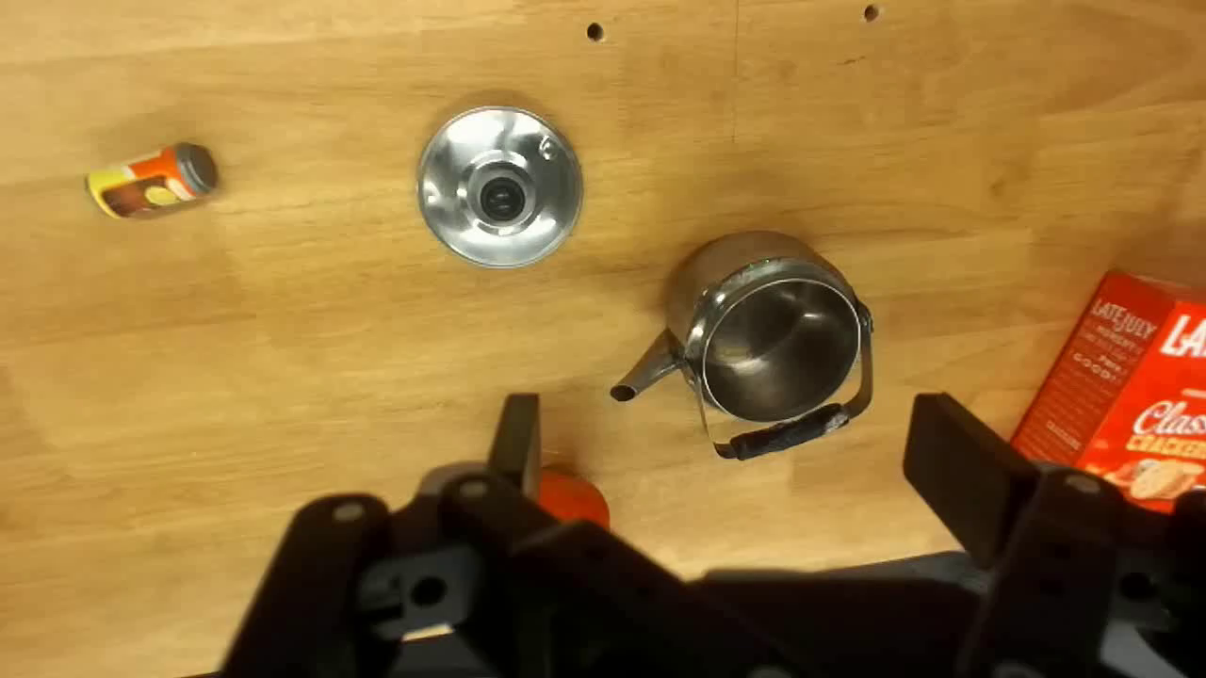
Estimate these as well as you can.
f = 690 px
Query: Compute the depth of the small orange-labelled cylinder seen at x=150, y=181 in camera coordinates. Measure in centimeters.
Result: 35.6 centimeters, roughly.
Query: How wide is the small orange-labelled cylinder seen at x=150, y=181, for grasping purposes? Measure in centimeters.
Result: Roughly 2.6 centimeters.
